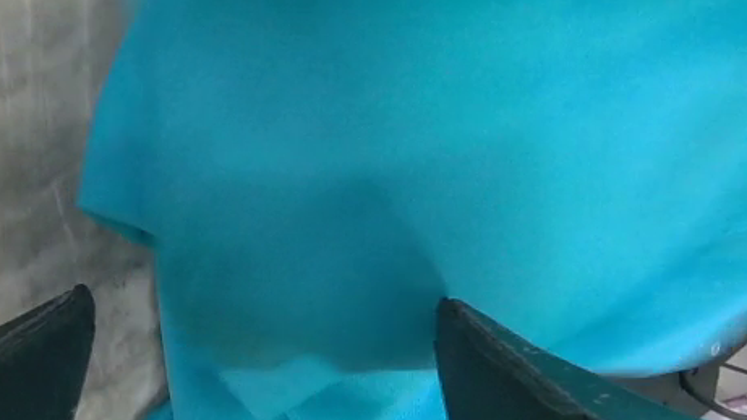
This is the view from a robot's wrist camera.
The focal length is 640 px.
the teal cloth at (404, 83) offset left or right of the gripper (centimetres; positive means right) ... 3
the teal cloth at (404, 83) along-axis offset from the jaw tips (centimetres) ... 4
